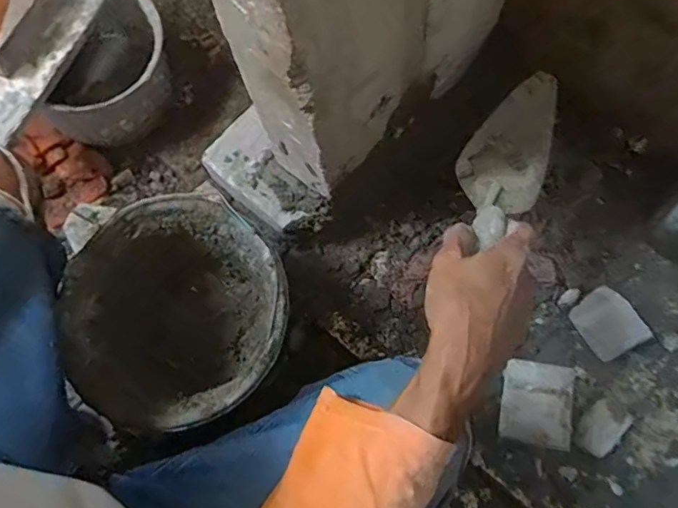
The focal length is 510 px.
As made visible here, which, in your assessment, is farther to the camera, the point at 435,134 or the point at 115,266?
the point at 435,134

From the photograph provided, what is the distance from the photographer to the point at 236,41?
48.1cm

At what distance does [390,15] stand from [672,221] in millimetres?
485

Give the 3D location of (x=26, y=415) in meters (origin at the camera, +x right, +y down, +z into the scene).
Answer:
(-0.288, 0.150, 0.482)

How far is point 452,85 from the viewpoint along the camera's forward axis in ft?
2.61

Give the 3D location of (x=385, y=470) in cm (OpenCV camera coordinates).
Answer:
(3.0, 14.2, 32.7)

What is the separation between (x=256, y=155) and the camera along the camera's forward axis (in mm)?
754

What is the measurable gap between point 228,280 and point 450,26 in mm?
466

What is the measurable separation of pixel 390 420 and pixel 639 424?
0.50 metres

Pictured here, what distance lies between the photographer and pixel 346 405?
0.38 metres

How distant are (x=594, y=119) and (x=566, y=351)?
1.175 ft

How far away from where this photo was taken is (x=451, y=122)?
2.484 feet

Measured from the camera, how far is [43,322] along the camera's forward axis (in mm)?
523

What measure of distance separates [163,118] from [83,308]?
0.42 metres

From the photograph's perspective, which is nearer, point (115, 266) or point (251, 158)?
point (115, 266)

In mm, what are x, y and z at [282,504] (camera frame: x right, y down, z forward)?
(-39, 173, 348)

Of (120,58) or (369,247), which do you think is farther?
(120,58)

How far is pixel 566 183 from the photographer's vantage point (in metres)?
0.76

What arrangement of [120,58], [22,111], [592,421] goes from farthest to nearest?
[120,58] > [22,111] > [592,421]

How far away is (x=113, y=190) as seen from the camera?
0.88 meters

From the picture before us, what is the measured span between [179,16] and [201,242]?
511 millimetres

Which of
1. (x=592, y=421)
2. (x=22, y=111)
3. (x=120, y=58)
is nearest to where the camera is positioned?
(x=592, y=421)

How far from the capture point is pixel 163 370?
736 mm
